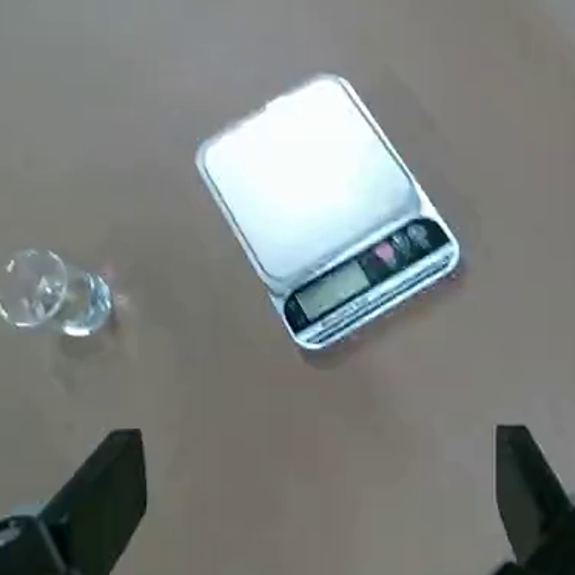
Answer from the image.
<question>How far is it from the fingertips to the balance located at (x=344, y=238)?
1. 21 cm 2. 14 cm 3. 31 cm</question>
<answer>3.</answer>
